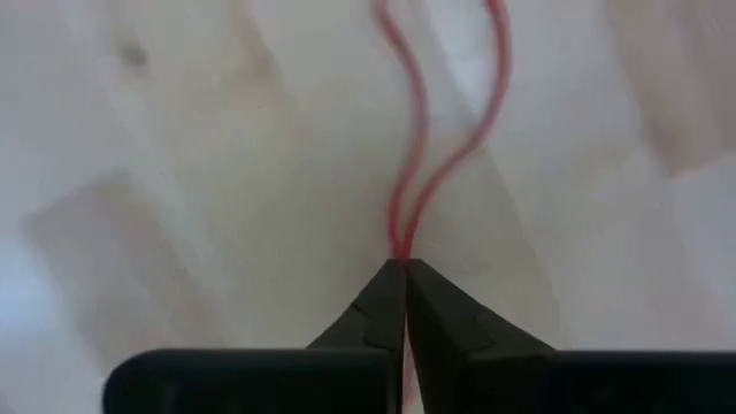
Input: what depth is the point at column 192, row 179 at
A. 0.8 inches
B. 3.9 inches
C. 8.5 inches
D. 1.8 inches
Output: B.
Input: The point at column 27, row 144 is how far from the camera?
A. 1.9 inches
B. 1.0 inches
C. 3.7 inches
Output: C.
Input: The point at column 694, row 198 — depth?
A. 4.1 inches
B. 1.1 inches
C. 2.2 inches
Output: A.
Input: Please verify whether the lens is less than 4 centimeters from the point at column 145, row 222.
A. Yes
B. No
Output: B.
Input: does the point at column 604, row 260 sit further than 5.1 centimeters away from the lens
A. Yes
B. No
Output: A.
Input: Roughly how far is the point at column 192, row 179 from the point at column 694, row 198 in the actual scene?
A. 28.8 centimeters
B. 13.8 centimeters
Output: B.
